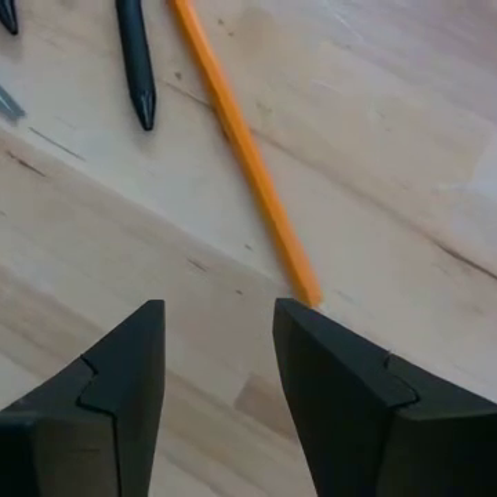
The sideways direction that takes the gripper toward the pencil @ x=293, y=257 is right.
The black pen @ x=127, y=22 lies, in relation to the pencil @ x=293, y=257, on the left side of it in the image.
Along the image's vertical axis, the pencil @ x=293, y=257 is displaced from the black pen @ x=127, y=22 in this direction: down.
